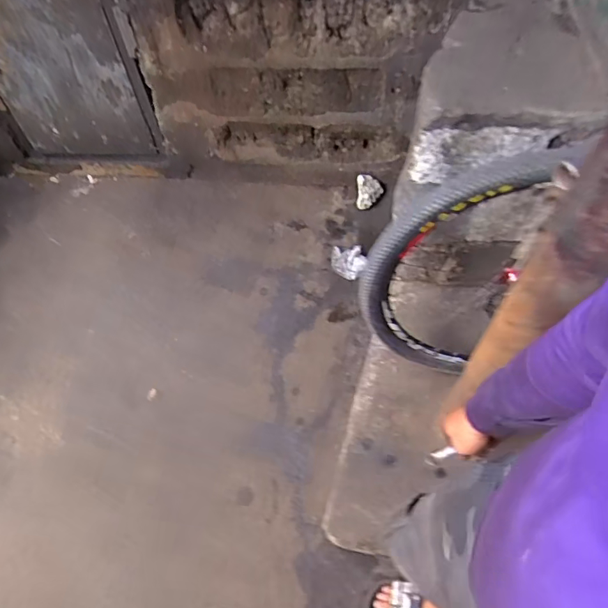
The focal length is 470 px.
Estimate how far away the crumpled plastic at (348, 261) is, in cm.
169.4
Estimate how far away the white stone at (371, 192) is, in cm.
181.6
